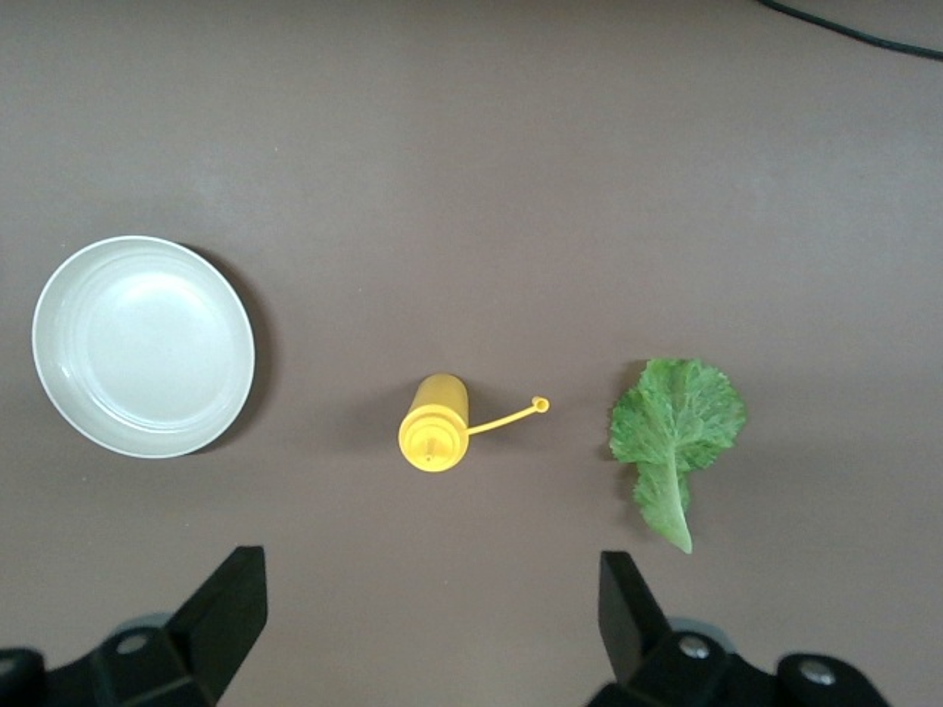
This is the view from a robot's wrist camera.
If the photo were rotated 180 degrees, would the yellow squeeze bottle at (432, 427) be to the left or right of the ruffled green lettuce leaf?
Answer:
right
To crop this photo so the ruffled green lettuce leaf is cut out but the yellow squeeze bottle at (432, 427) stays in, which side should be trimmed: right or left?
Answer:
right
